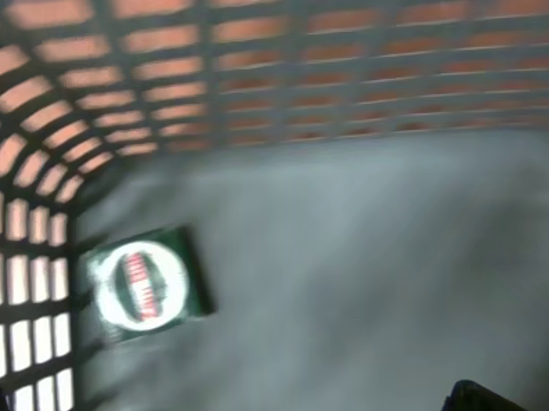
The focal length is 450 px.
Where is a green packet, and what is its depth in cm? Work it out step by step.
Location: (143, 269)
Opposite edges: (133, 237), (160, 330)
Apparent span = sqrt((160 - 133)**2 + (330 - 237)**2) = 97 px
Actual span ~ 6.2 cm
Distance from the camera = focal length * actual span / apparent span = 450 * 6.2 / 97 = 28.8 cm
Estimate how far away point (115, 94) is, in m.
0.22
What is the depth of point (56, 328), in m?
0.28
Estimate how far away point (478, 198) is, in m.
0.31
